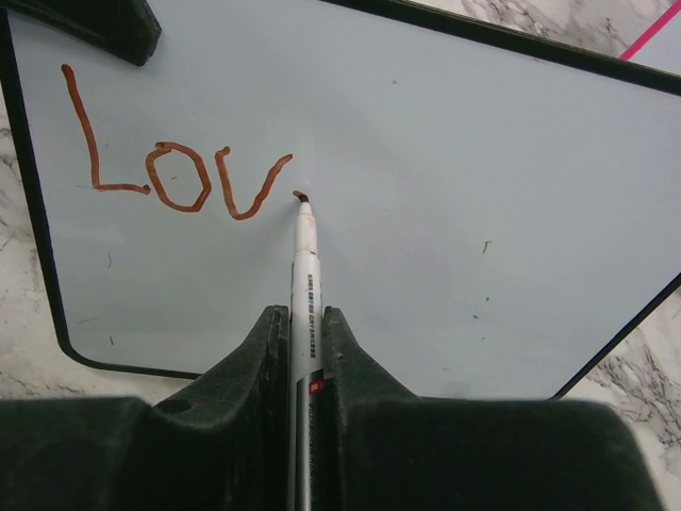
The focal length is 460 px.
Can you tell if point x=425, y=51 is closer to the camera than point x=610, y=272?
Yes.

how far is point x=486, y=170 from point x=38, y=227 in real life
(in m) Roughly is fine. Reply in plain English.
As the crow flies, point x=38, y=227 to point x=486, y=170 is 0.18 m.

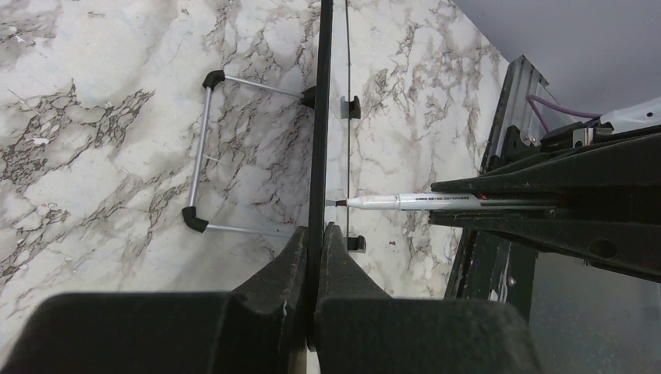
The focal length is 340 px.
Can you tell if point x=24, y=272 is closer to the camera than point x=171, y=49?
Yes.

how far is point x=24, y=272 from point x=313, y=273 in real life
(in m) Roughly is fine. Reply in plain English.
As the crow flies, point x=313, y=273 to point x=24, y=272 is 0.24 m.

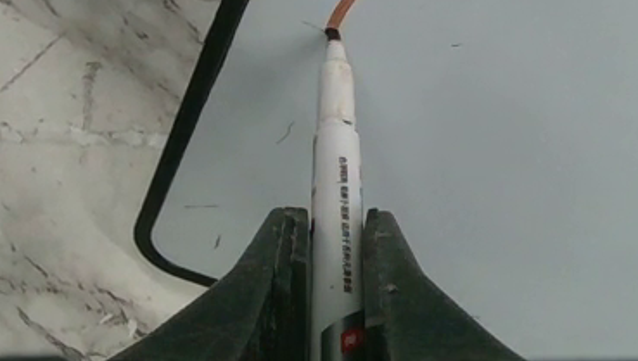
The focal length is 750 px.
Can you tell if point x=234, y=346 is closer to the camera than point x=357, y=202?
Yes.

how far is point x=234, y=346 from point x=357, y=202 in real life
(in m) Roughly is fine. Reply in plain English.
As the crow flies, point x=357, y=202 to point x=234, y=346 is 0.06 m.

